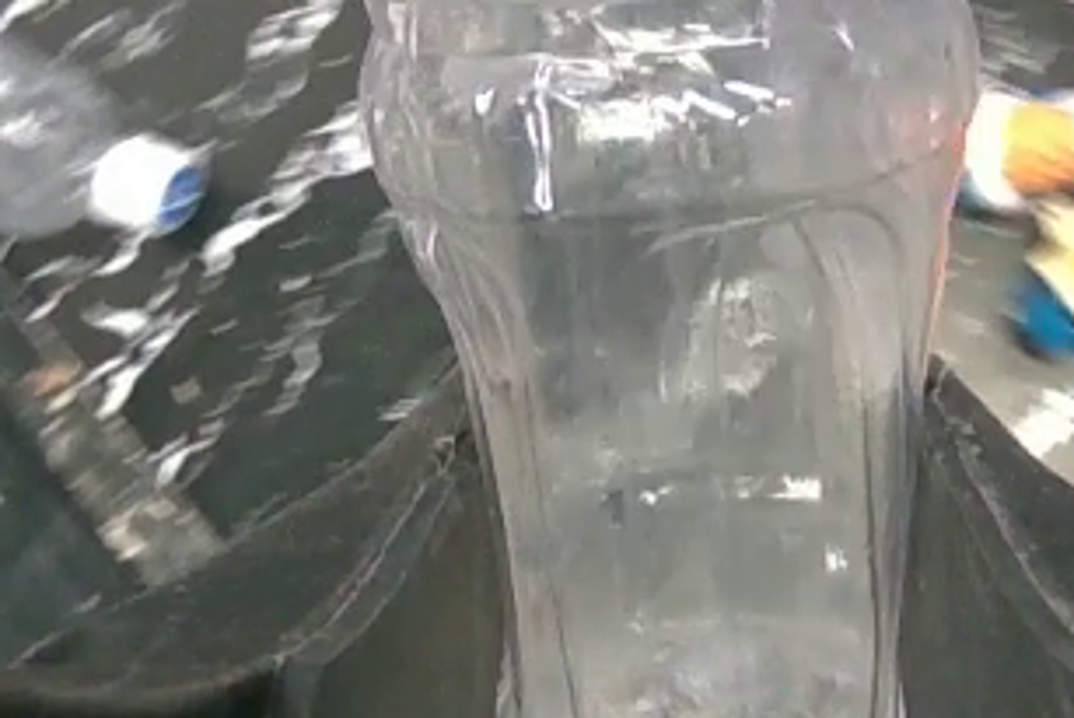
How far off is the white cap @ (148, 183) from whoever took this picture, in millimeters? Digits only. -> 474
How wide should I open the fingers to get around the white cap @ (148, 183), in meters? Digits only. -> 0.039
